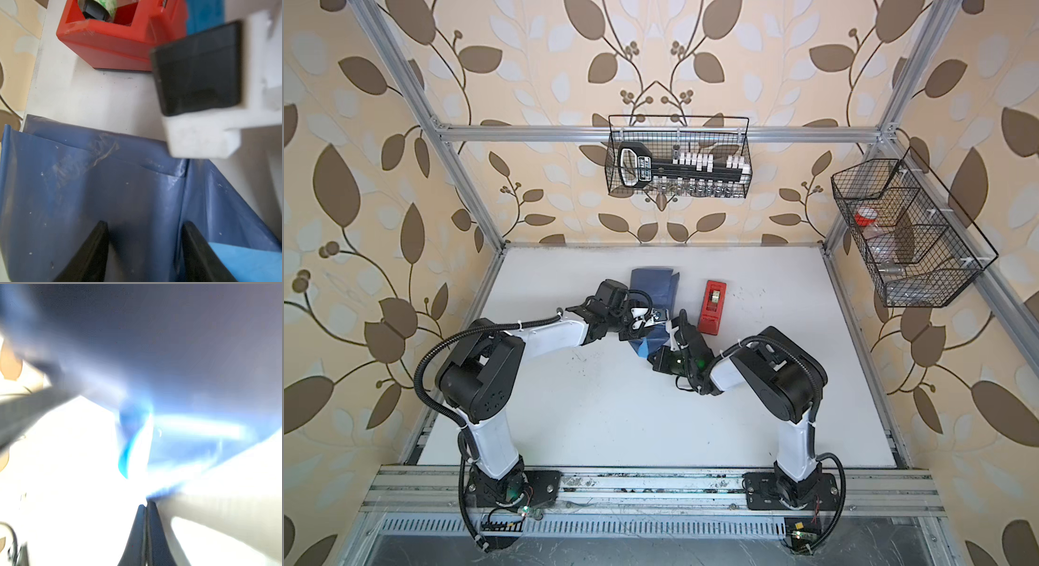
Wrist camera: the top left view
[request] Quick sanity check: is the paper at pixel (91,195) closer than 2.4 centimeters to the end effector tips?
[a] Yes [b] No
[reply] b
